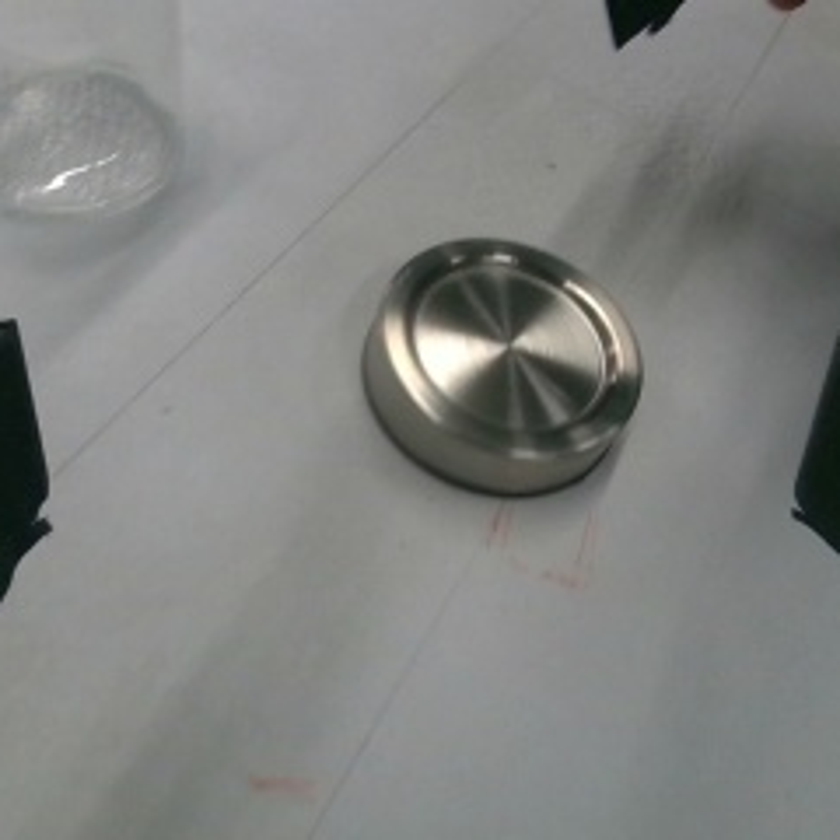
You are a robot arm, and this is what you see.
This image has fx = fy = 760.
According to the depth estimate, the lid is 7.7 inches from the camera.
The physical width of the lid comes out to 2.7 inches.
